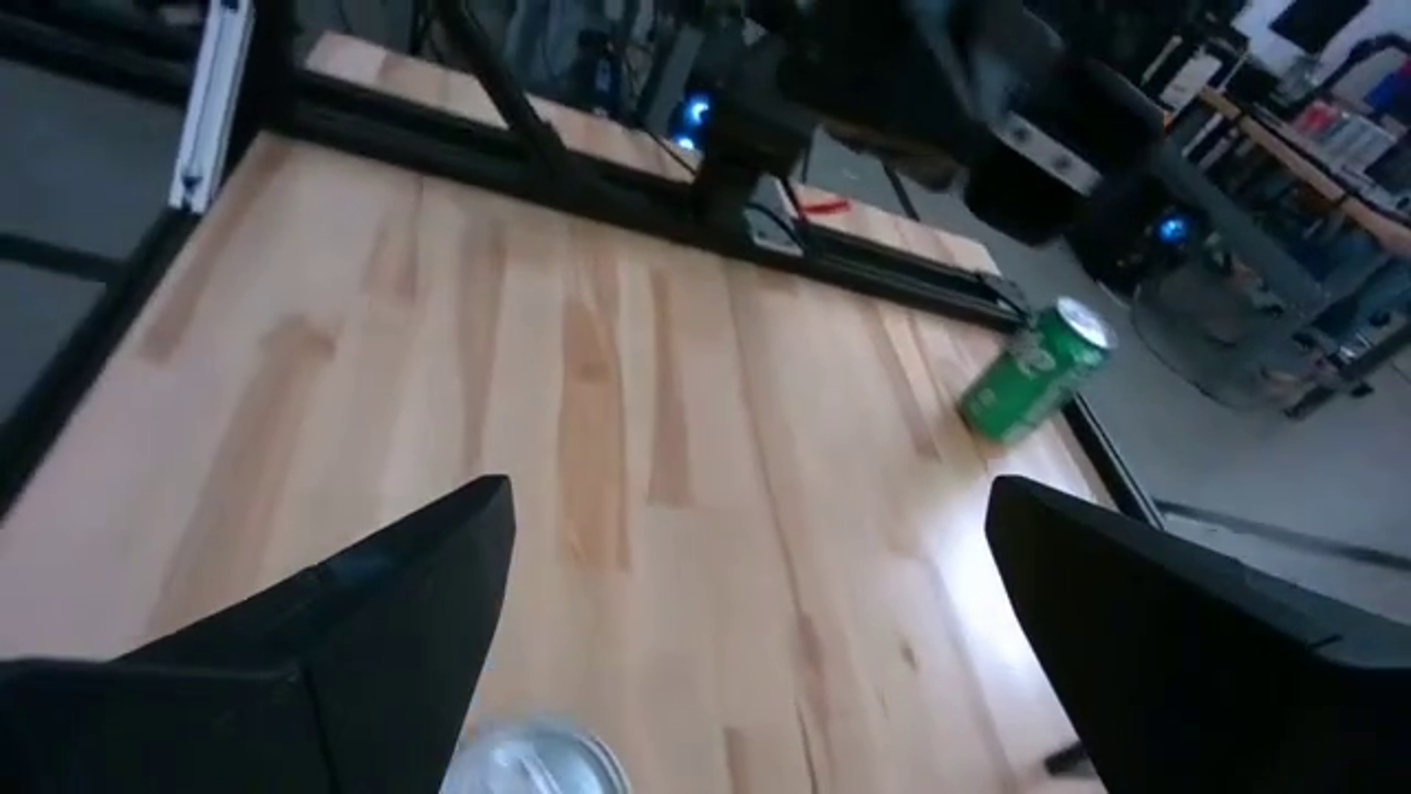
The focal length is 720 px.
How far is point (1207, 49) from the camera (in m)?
3.511
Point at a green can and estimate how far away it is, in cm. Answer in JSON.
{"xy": [1054, 353], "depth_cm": 54.2}
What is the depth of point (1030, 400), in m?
0.567
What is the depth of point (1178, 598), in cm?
7.0
